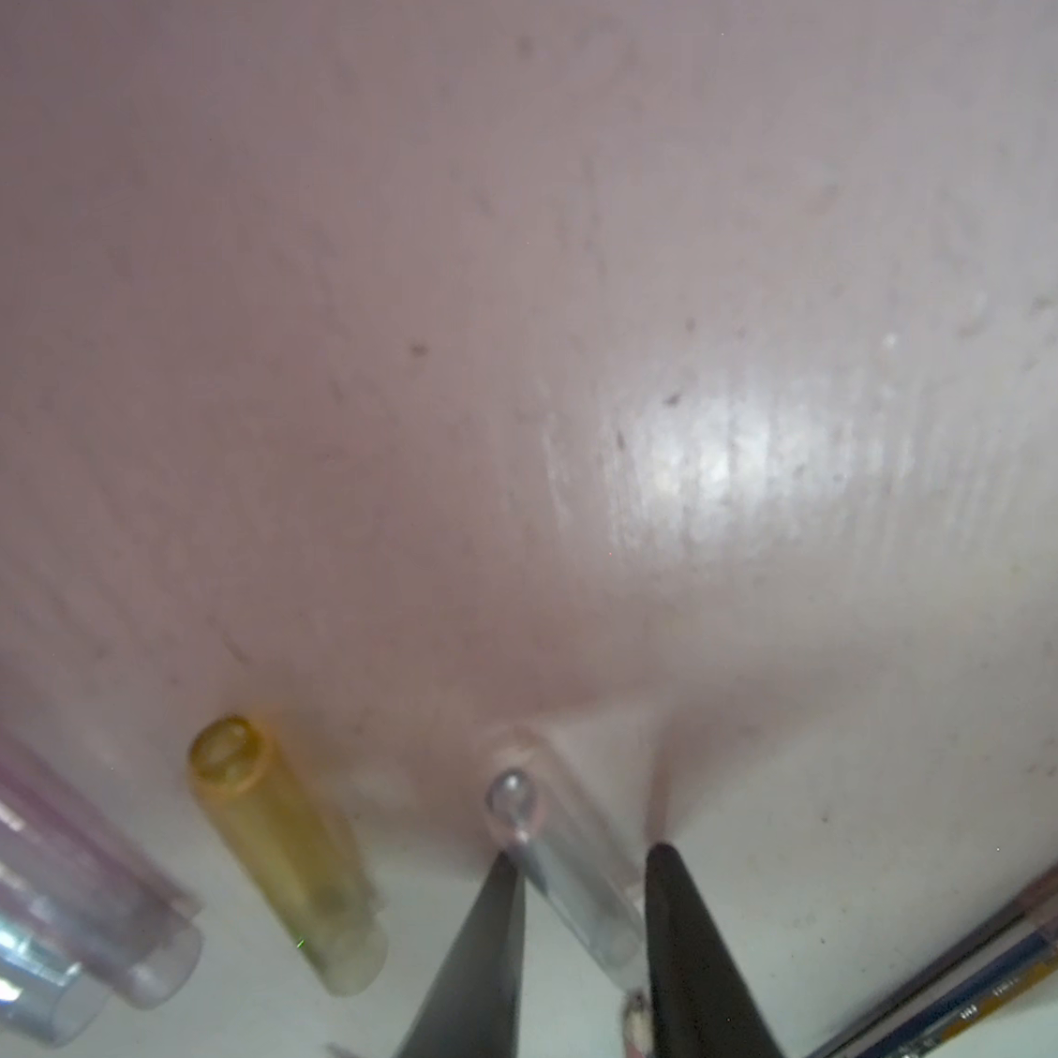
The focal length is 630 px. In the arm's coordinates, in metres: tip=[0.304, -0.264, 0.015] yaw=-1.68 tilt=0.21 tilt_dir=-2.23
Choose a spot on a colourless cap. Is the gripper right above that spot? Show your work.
Colourless cap: pixel (577, 896)
Where the gripper would land: (582, 862)
Gap right in the image ≈ -0.001 m
Gap up in the image ≈ -0.008 m
Image right, in the arm's axes = (cos(yaw), sin(yaw)) = (cos(-1.68), sin(-1.68)) = (-0.109, -0.994)
Image up, in the arm's axes = (-sin(yaw), cos(yaw)) = (0.994, -0.109)
Move = gap right × image right + gap up × image up = -0.001 × (-0.109, -0.994) + (-0.008) × (0.994, -0.109) = (-0.008, 0.002) m
New position = tip + move = (0.304, -0.264) + (-0.008, 0.002) = (0.296, -0.262) m
Length of the move = √((-0.008)² + 0.002²) = 0.008 m
Lined up (within 0.02 m)? 0.008 < 0.02, so yes
